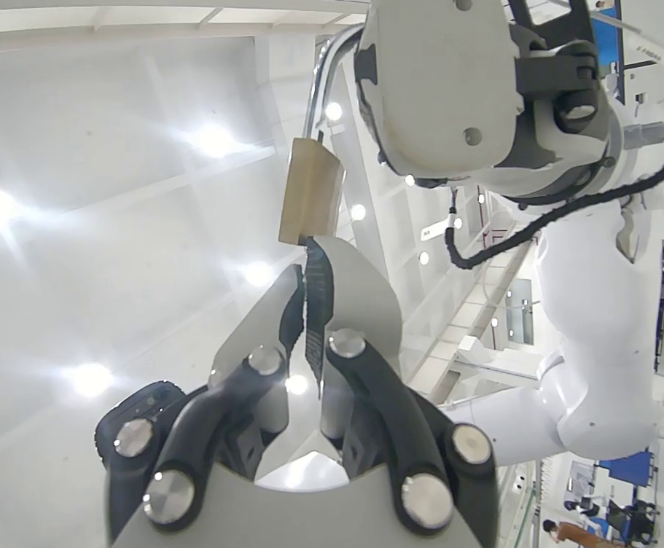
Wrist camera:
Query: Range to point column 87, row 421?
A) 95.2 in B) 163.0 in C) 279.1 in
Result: A)
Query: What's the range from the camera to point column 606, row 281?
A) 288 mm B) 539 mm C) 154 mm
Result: A)
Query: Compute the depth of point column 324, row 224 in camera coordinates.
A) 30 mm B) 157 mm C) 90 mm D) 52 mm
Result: B)
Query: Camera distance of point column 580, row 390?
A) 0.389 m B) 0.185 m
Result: A)
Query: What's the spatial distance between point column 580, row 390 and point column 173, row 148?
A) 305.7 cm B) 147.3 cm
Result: A)
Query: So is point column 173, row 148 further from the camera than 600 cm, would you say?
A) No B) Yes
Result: A)
